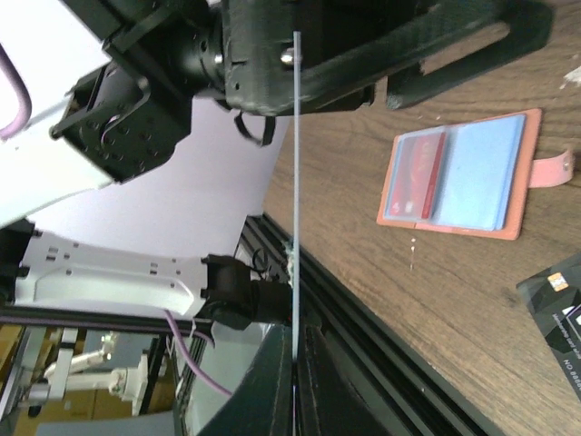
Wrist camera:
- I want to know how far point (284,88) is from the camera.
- approximately 13.0 cm
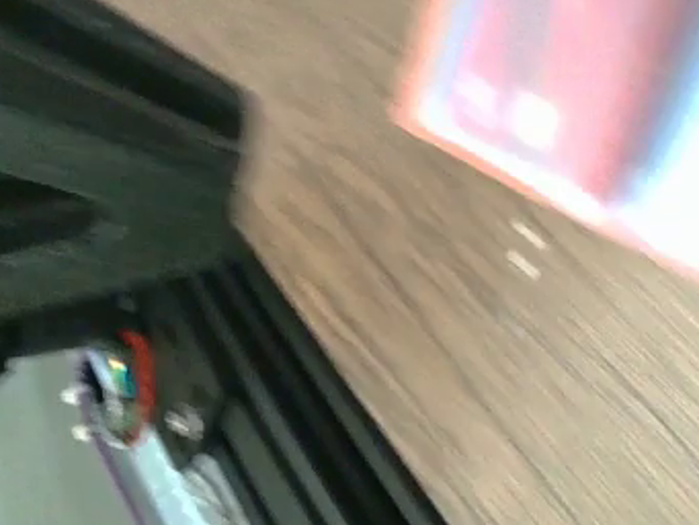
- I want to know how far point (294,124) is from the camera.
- approximately 29.0 cm
